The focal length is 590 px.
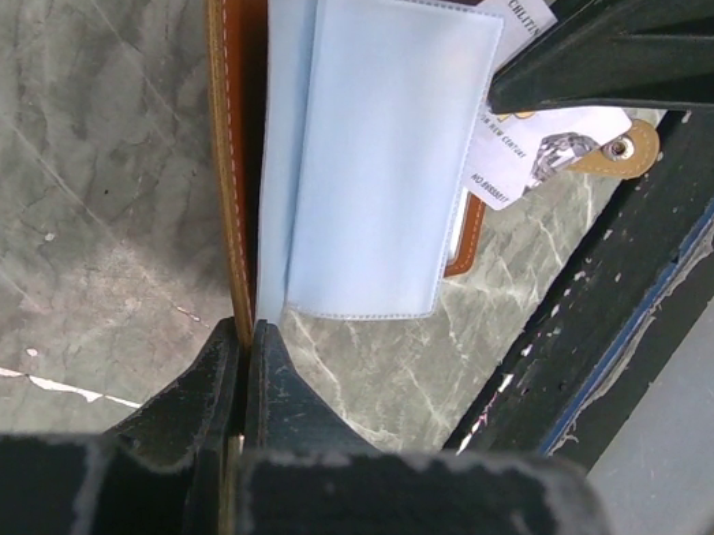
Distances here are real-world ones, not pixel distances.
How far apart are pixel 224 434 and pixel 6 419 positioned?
0.128 meters

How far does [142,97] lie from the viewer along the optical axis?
5.99 inches

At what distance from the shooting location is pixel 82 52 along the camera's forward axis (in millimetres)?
140

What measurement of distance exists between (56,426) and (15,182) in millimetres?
80

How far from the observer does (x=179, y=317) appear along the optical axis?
185mm

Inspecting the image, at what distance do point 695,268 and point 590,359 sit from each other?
75 mm

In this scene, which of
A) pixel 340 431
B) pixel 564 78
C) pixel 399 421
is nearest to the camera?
pixel 340 431

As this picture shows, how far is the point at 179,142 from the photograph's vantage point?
163 millimetres

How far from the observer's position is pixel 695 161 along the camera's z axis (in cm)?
30.0

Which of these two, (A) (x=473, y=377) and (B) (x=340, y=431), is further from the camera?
(A) (x=473, y=377)

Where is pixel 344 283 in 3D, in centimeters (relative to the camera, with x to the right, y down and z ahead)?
(-0.4, 0.5, 18.6)

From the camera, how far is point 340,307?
0.189m

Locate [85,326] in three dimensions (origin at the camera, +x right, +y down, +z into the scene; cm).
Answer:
(-8.2, 1.8, 16.8)

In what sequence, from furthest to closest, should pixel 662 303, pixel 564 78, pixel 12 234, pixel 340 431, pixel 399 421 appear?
1. pixel 662 303
2. pixel 399 421
3. pixel 564 78
4. pixel 12 234
5. pixel 340 431

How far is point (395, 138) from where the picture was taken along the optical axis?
174 mm

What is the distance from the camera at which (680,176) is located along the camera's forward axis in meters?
0.298

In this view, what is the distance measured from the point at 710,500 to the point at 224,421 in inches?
20.98

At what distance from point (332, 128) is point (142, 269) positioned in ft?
0.229

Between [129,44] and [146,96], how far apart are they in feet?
0.045

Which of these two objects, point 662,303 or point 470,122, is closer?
point 470,122

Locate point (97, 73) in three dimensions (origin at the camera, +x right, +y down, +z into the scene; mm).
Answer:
(-67, -50, 144)

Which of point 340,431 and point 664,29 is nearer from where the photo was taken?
point 340,431

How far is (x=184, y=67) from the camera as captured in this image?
0.155 m
